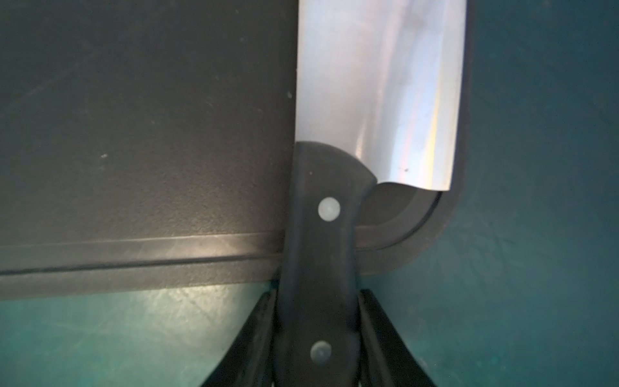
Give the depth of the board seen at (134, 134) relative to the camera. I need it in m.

0.086 metres

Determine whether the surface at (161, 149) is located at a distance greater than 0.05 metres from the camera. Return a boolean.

true

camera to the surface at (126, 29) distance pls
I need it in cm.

8.3 centimetres

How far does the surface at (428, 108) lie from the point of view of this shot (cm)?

8.8 centimetres

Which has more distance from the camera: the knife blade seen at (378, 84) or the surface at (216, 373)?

the knife blade seen at (378, 84)

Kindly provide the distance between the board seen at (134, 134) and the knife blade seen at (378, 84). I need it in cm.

9.8 centimetres

